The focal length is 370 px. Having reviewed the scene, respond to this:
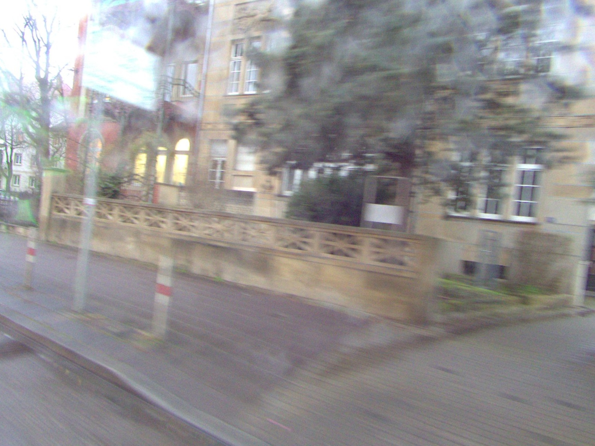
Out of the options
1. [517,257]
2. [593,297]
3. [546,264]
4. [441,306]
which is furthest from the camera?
[593,297]

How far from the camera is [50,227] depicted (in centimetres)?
1044

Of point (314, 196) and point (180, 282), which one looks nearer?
point (180, 282)

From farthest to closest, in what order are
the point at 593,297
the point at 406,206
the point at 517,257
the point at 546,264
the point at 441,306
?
the point at 593,297 > the point at 546,264 > the point at 517,257 > the point at 406,206 > the point at 441,306

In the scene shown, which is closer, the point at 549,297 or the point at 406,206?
the point at 406,206

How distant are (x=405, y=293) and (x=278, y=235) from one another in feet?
8.50

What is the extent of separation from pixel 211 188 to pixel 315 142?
5.44 meters

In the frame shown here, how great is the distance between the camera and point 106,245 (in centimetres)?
930

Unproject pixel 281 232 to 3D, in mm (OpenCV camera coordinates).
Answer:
(-311, 170, 7148)

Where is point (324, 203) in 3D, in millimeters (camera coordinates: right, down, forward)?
(713, -494, 9705)

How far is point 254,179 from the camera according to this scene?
47.8 feet

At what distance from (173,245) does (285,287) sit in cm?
298

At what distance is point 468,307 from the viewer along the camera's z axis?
668cm

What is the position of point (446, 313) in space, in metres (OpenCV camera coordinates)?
(2.56, 1.50, 6.27)

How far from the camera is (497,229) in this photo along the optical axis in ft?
35.2

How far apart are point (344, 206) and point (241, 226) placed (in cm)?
325

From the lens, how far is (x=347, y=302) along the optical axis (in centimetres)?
643

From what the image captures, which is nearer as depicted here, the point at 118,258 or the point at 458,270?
the point at 118,258

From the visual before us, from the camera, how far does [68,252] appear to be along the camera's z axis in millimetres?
9134

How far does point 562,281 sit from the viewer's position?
32.0 ft

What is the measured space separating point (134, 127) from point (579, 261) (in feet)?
59.6

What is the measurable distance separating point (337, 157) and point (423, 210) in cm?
523

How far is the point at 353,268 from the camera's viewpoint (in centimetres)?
641
